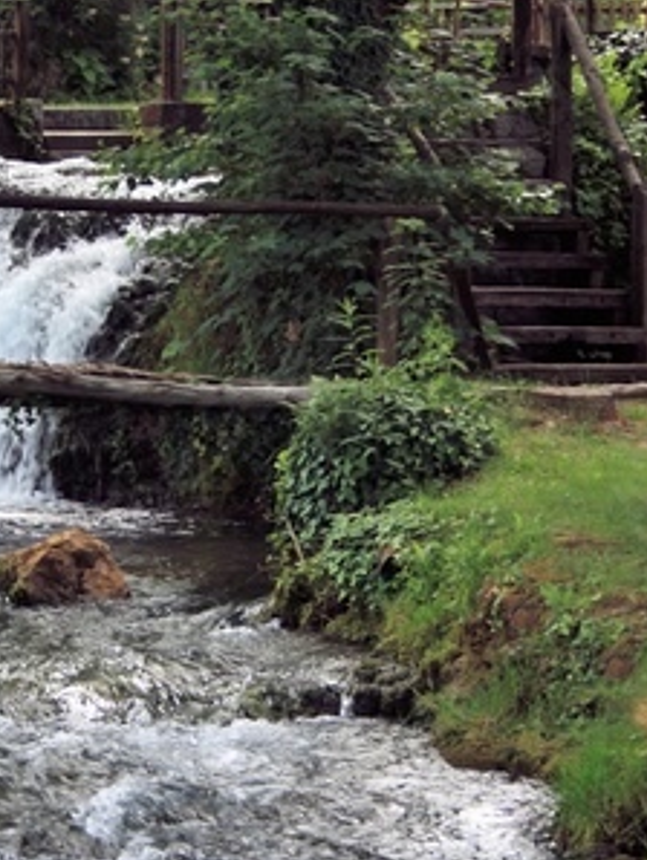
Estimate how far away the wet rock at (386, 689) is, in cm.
731.6
